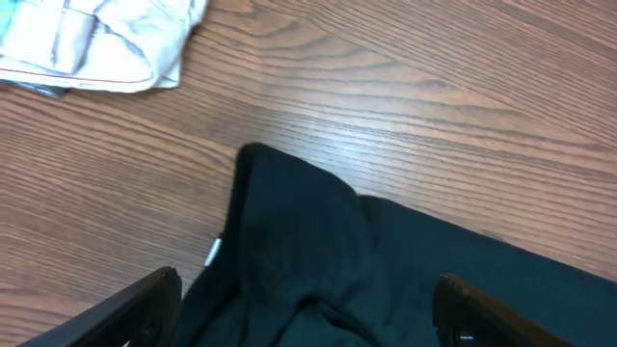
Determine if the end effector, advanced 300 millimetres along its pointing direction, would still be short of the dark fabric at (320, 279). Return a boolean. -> False
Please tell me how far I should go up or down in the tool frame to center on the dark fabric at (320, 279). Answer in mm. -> It's 132 millimetres down in the gripper's frame.
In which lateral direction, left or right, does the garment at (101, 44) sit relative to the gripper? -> Easy: left.
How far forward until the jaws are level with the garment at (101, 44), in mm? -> About 154 millimetres.
